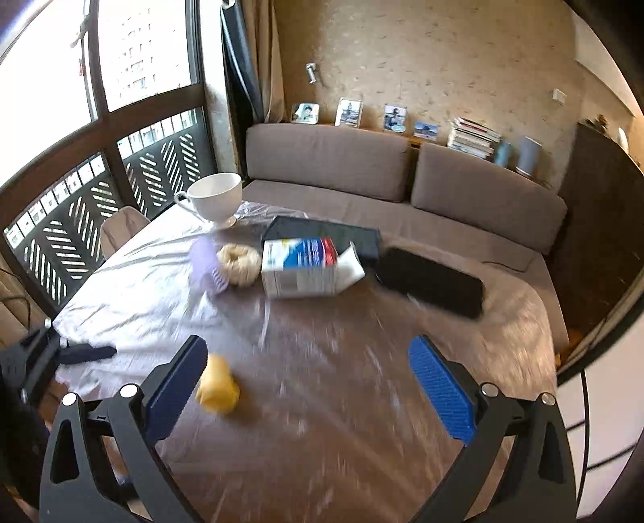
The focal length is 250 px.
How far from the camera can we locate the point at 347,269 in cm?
26.9

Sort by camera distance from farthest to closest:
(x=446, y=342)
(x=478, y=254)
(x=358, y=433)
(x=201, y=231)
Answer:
(x=478, y=254)
(x=201, y=231)
(x=446, y=342)
(x=358, y=433)

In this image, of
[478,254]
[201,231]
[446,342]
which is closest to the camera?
[446,342]

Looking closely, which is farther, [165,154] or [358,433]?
[165,154]

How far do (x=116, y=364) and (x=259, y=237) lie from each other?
25.4 centimetres

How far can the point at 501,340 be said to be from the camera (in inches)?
8.44

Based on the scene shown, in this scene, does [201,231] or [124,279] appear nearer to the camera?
[124,279]

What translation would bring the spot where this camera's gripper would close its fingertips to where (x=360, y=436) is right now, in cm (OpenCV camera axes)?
(3.7, 9.5, 3.4)

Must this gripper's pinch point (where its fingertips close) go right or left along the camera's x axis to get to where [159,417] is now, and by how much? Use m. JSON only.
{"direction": "left", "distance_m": 0.051}

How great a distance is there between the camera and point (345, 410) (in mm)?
181

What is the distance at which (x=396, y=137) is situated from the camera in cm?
104.1

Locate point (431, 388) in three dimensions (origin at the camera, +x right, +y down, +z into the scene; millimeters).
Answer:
(48, 48, 84)

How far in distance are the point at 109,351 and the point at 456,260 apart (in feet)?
1.519

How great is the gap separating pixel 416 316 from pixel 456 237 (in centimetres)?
96.2

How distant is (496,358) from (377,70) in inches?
56.07

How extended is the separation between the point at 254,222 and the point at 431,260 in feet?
0.861

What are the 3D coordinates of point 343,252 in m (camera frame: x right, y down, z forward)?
(0.036, -0.022, 0.293)

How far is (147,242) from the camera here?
0.350 m

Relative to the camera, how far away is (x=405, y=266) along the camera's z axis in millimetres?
290

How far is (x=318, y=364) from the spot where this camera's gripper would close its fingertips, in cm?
9.6

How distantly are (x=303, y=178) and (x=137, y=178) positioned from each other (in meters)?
0.913

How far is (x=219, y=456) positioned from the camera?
0.149 m

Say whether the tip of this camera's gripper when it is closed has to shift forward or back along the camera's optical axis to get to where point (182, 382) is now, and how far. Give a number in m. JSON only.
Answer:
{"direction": "back", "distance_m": 0.052}

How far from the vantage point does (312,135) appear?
45.01 inches

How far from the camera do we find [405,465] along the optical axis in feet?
0.462

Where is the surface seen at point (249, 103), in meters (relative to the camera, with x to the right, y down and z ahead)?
(-0.356, -0.941, 1.135)

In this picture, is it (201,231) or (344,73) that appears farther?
(344,73)
